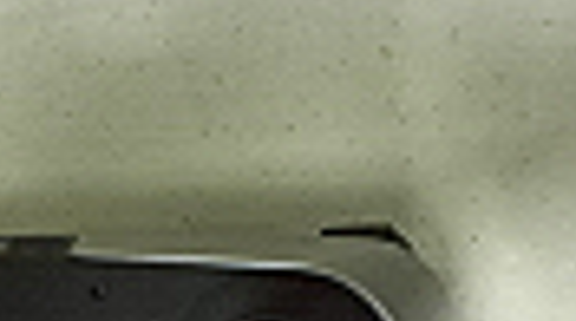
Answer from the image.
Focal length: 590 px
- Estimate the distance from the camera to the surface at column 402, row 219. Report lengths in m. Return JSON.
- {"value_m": 0.485}
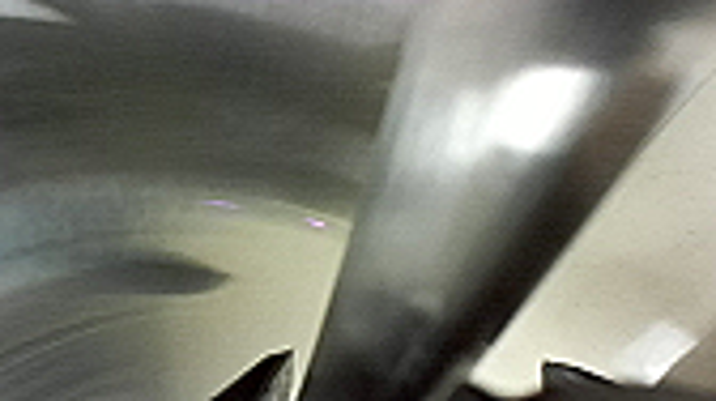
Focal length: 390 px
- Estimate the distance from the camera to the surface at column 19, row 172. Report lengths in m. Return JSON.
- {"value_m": 0.108}
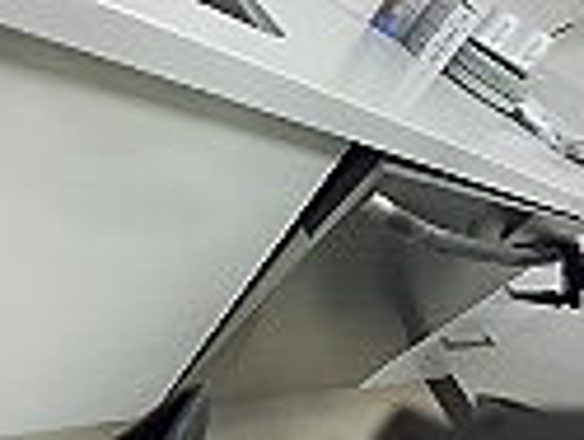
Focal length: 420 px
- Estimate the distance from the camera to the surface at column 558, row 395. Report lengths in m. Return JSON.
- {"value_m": 1.265}
